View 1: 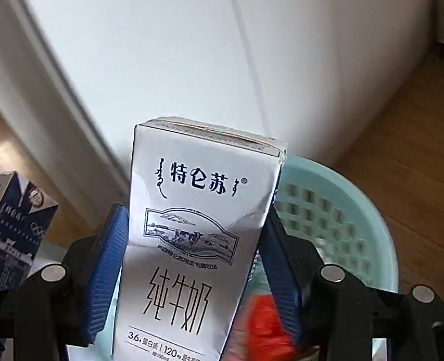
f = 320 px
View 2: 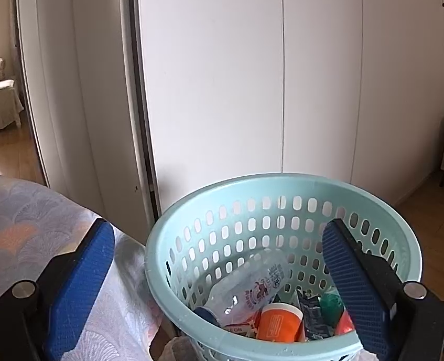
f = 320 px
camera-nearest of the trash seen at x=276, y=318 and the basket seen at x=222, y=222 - the trash
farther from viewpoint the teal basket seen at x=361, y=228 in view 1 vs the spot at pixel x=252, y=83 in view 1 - the spot at pixel x=252, y=83 in view 1
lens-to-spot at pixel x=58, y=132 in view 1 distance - 0.999 meters
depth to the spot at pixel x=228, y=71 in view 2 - 0.614 meters
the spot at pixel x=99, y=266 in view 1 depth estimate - 0.082 meters
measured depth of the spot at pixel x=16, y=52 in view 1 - 0.777 meters
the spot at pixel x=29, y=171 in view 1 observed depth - 1.830 meters
